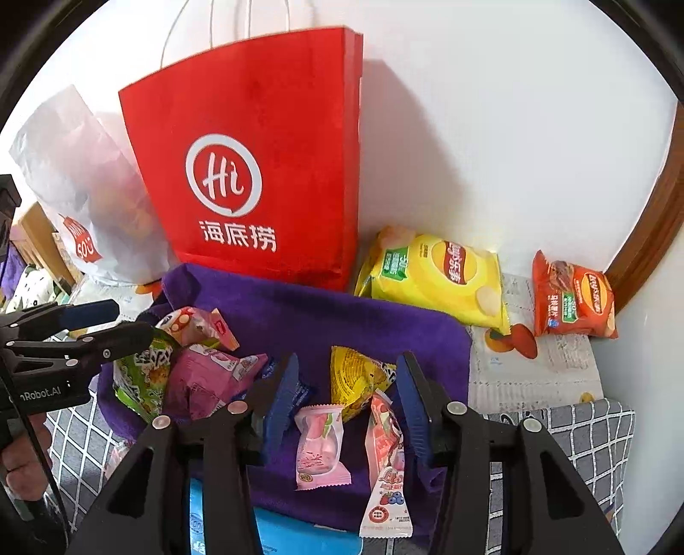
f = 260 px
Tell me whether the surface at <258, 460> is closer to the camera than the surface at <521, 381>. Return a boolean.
true
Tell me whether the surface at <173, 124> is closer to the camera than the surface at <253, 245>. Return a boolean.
true
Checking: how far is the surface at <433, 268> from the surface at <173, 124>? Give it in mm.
~300 mm
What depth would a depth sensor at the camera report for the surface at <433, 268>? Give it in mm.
~282 mm
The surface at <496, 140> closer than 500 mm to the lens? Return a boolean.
true
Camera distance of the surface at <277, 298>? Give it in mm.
~280 mm
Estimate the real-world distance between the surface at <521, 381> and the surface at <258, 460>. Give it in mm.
~287 mm
